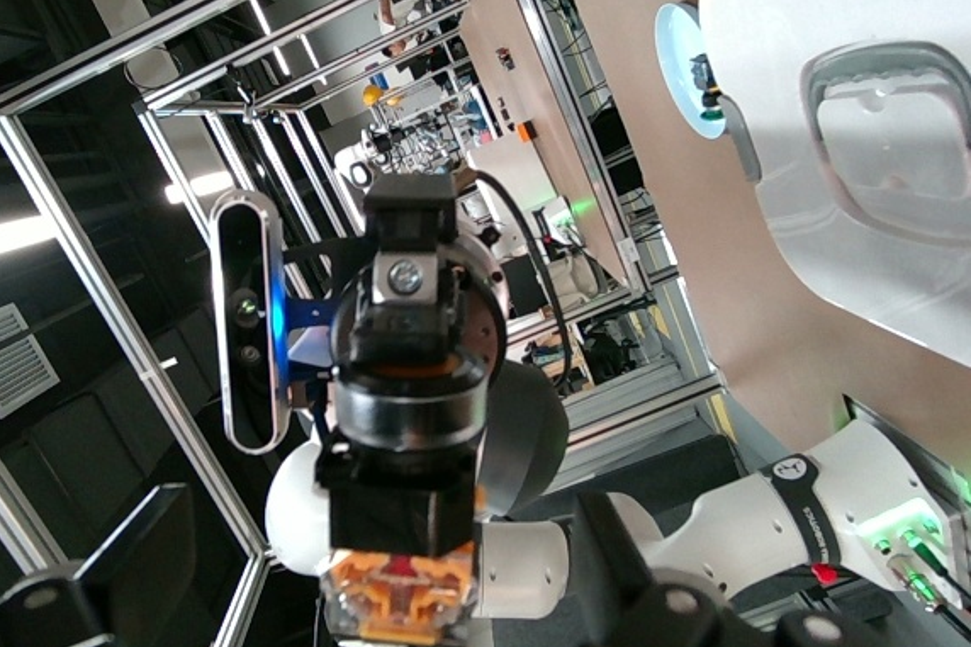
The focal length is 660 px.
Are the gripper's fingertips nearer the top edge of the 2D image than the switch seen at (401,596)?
Yes.
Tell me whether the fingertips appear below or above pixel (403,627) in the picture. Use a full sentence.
In the picture, the fingertips are above pixel (403,627).
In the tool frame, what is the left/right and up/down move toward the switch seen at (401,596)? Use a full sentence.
The sideways and vertical offset from the gripper's axis to the switch seen at (401,596) is 0.2 cm left and 10.4 cm down.
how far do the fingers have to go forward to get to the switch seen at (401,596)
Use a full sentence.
The approach depth from the fingertips to the switch seen at (401,596) is about 12.1 cm.
